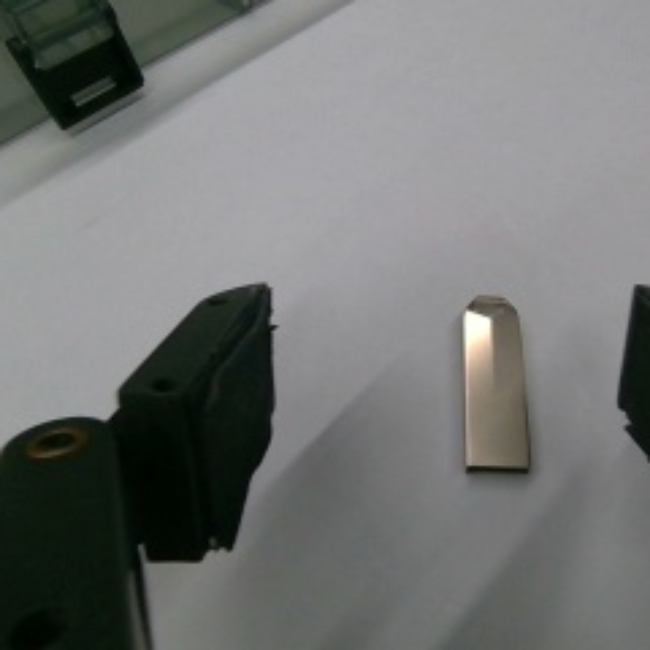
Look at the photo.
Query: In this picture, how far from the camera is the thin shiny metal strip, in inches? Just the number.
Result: 4.7
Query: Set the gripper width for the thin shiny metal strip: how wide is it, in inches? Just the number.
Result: 0.5
